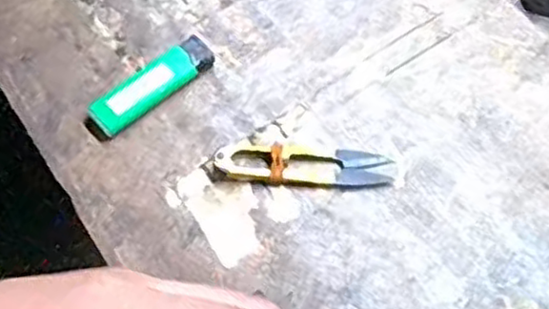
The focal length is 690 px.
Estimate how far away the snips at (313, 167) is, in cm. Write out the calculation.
Edges: (212, 158), (397, 171)
Physical size: about 10.7 cm
Size in pixels = sqrt((397 - 212)^2 + (171 - 158)^2) = 185 px
Depth = focal length * physical size / size in pixels = 690 * 10.7 / 185 = 39.9 cm
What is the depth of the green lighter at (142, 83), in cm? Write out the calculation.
Edges: (89, 130), (207, 45)
Physical size: about 8.8 cm
Size in pixels = sqrt((207 - 89)^2 + (130 - 45)^2) = 145 px
Depth = focal length * physical size / size in pixels = 690 * 8.8 / 145 = 41.9 cm
